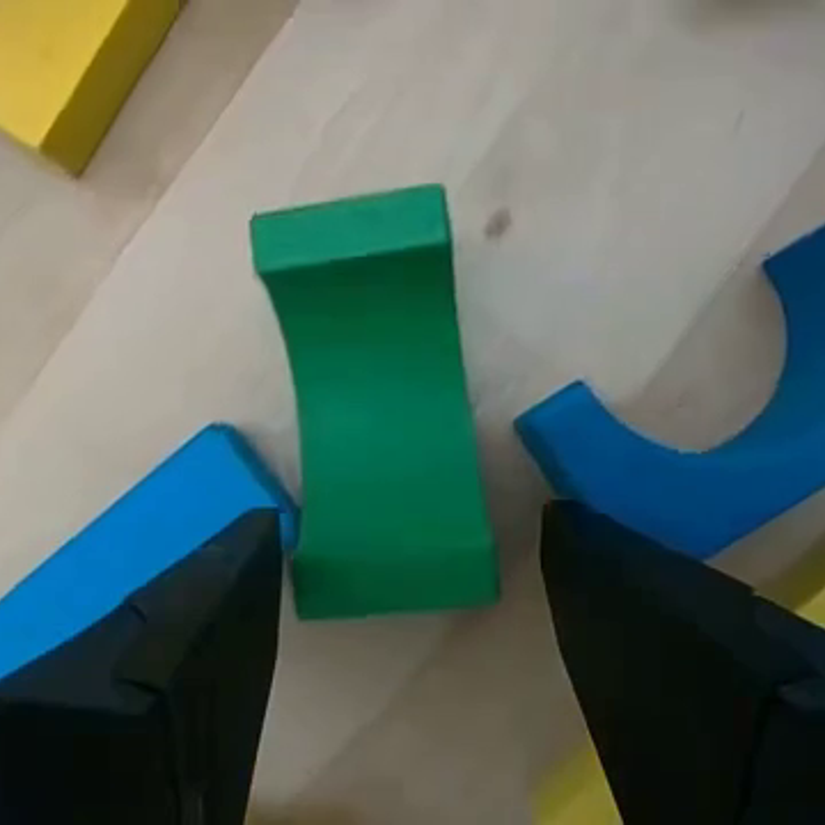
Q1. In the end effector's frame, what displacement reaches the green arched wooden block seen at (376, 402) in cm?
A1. 0.4 centimetres left / 1.9 centimetres up / 1.2 centimetres forward

